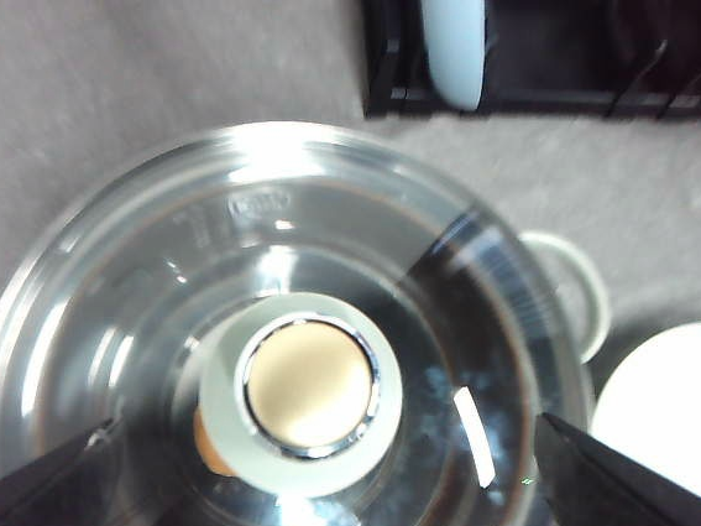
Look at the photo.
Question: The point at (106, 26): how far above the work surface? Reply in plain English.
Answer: Measured up from the work surface, the point at (106, 26) is at 0.0cm.

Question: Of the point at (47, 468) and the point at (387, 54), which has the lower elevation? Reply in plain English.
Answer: The one that's lower is the point at (387, 54).

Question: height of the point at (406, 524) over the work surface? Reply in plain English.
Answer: Relative to the work surface, the height of the point at (406, 524) is 5.7cm.

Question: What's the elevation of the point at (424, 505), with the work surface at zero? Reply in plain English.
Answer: Measured up from the work surface, the point at (424, 505) is at 6.2cm.

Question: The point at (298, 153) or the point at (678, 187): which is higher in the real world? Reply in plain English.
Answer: Of the point at (298, 153) and the point at (678, 187), the point at (298, 153) is higher.

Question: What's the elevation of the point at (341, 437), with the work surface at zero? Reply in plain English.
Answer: Relative to the work surface, the height of the point at (341, 437) is 19.3cm.

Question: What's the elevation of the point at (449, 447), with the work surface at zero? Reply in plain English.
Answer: Relative to the work surface, the height of the point at (449, 447) is 5.6cm.

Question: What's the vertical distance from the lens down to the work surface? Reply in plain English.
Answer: The lens's height over the work surface is 37.0cm.

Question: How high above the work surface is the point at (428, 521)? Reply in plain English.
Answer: The point at (428, 521) is 7.0cm above the work surface.

